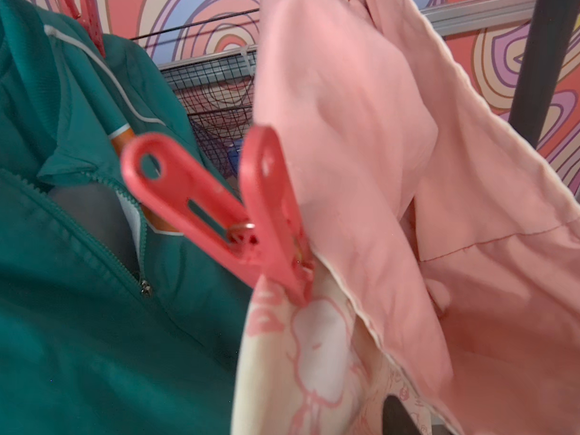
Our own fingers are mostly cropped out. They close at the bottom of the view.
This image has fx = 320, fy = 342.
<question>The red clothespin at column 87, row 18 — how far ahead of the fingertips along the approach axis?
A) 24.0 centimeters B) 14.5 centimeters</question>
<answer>A</answer>
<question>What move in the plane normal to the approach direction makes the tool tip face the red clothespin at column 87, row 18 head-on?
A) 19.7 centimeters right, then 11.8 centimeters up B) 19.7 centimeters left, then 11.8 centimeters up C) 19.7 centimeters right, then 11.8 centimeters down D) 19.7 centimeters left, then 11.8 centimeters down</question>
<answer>B</answer>
